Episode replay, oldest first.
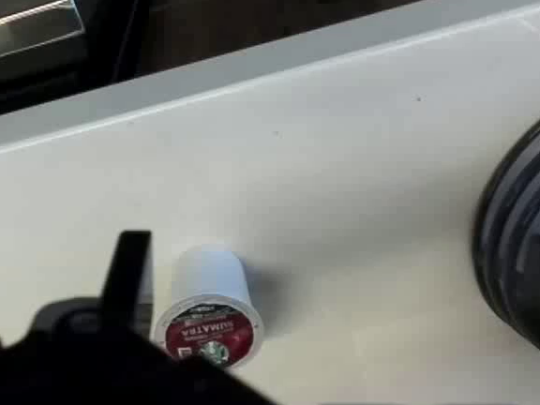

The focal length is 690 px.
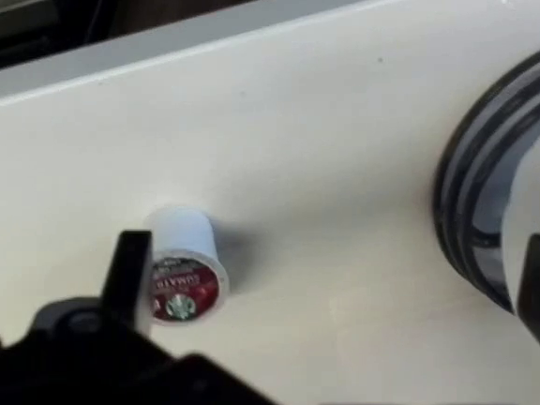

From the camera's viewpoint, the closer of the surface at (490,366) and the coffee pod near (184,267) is the coffee pod near (184,267).
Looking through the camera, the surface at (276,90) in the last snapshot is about 12.3 inches away.
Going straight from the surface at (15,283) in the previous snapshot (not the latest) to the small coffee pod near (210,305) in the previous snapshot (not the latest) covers 4.3 inches.
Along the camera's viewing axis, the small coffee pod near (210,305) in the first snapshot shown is 11.6 inches out.
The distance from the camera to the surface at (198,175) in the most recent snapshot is 13.0 inches.
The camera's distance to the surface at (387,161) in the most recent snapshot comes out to 13.3 inches.
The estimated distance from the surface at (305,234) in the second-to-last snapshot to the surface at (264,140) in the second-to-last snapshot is 2.2 inches.
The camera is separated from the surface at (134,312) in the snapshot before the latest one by 5.0 inches.
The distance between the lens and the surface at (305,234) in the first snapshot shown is 13.1 inches.
